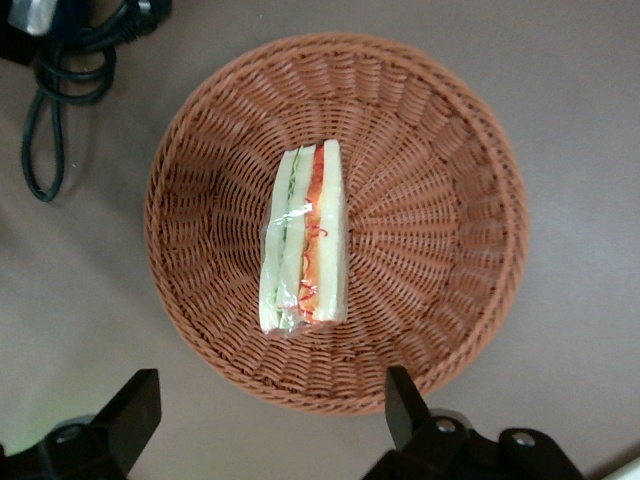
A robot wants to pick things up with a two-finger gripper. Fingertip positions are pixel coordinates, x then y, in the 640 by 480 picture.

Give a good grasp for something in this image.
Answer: [[248, 272], [355, 255]]

